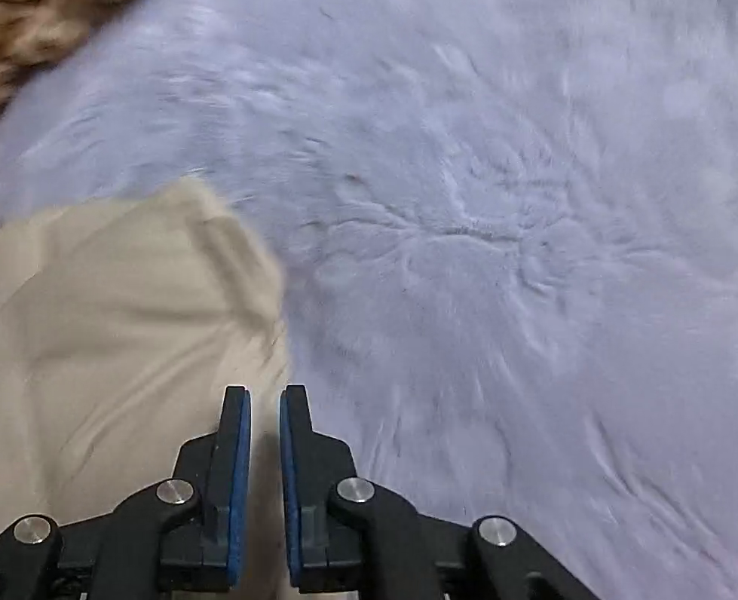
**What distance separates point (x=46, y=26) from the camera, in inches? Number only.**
12.9

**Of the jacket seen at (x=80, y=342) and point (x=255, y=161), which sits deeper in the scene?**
point (x=255, y=161)

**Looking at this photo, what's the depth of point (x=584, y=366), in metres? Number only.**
0.128

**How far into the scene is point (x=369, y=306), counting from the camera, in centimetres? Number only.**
15.3

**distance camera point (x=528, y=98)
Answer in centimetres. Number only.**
15.5

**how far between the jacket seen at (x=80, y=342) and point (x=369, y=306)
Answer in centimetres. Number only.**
10.0

